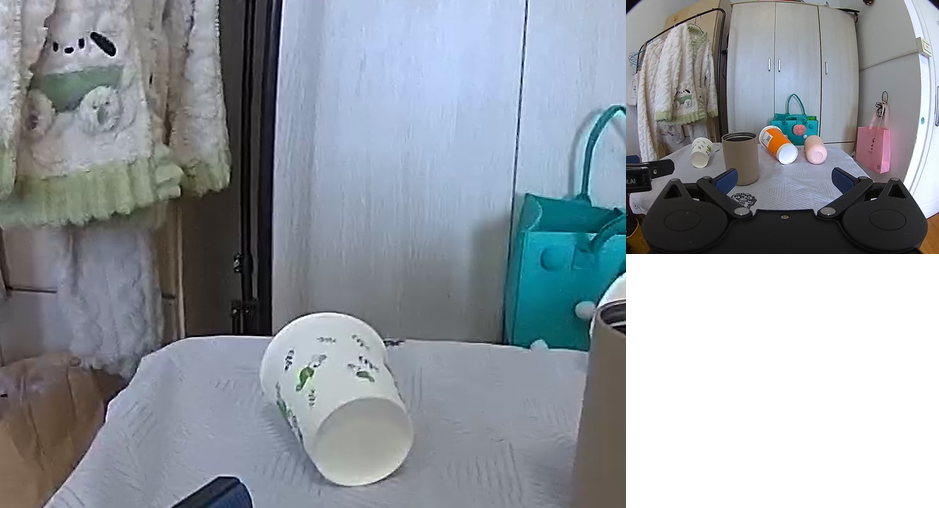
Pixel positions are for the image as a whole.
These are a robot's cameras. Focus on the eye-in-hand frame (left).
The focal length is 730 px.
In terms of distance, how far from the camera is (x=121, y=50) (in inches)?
28.77

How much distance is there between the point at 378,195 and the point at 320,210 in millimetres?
85

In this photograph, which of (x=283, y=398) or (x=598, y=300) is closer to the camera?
(x=283, y=398)

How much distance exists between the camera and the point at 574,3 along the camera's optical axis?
967 millimetres

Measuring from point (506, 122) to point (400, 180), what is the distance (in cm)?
17.4

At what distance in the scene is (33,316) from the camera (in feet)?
4.16

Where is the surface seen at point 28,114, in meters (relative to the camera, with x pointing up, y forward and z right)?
(0.143, 0.691, -0.294)

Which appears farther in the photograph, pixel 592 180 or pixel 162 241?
pixel 162 241

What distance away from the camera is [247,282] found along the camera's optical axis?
4.187 ft

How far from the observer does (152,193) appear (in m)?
0.78

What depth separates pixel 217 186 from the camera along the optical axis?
0.97m

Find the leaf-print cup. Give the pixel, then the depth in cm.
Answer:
(339, 397), 33.7 cm

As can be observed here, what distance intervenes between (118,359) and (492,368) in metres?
0.73

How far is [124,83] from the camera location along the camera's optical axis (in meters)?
0.74

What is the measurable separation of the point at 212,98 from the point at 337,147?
19.3cm

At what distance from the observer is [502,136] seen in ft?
3.32

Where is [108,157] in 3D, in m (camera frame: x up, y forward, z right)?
(0.103, 0.740, -0.218)

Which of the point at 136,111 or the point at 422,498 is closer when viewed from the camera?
the point at 422,498
